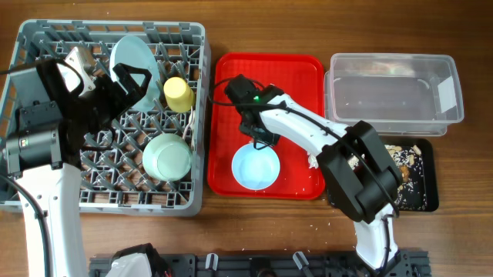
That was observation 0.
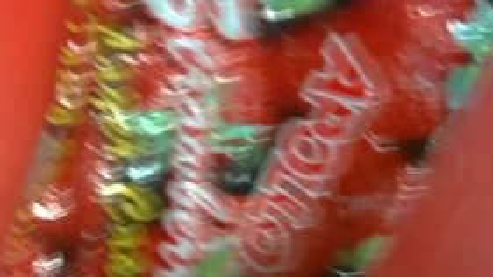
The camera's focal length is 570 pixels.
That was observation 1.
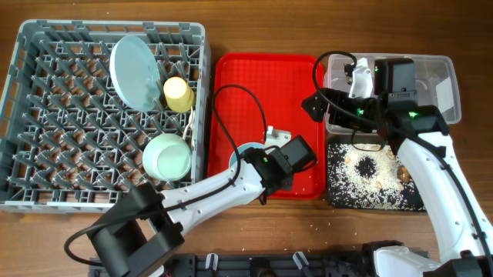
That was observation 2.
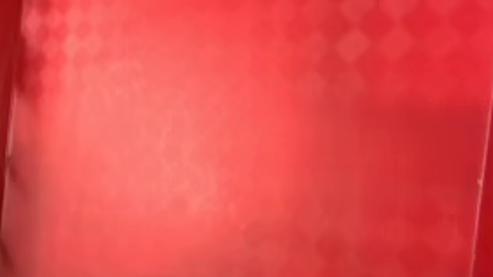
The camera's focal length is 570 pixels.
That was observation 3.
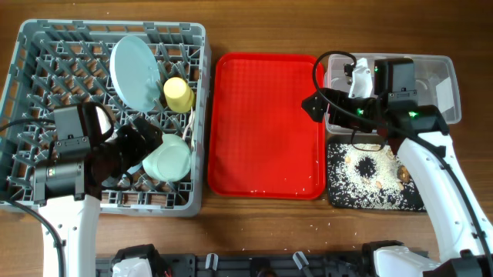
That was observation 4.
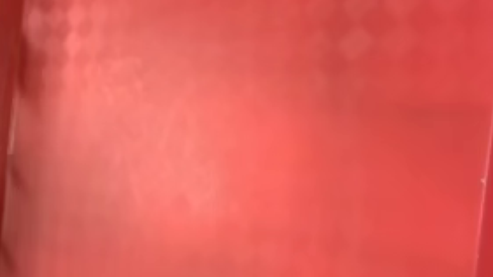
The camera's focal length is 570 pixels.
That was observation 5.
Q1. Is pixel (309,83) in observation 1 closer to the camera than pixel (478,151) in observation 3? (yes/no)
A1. Yes

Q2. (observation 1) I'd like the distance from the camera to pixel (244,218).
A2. 8.2 cm

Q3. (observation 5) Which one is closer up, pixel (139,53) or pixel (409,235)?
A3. Pixel (409,235)

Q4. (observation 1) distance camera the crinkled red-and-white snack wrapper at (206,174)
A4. 8.0 cm

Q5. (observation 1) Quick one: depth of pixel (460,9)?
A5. 8.5 cm

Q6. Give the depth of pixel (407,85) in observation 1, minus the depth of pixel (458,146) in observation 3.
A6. -15.9 cm

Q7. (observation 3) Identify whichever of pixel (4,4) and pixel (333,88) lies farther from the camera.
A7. Pixel (4,4)

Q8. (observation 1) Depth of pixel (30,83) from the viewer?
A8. 8.1 cm

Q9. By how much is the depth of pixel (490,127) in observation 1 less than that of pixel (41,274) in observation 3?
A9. 23.3 cm

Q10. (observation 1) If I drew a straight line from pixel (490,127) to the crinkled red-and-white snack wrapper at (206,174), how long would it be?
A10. 4.5 cm

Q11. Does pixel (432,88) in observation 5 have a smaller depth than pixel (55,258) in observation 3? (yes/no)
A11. Yes

